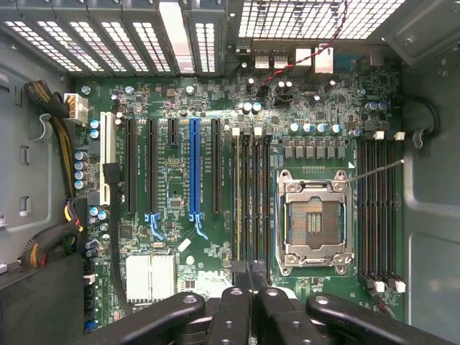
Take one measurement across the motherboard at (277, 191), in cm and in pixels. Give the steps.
Actual size ≈ 31.3 cm
Edge pixels: (84, 196), (401, 189)
Apparent size = √((401 − 84)² + (196 − 189)²) = 317 px
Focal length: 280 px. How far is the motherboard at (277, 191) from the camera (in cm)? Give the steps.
Depth = focal length × actual size / apparent size = 280 × 31.3 / 317 = 27.6 cm
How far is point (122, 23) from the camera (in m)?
0.181
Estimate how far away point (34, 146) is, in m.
0.223
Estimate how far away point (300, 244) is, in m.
0.274
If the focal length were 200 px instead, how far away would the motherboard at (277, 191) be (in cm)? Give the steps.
Depth = focal length × actual size / apparent size = 200 × 31.3 / 317 = 19.7 cm
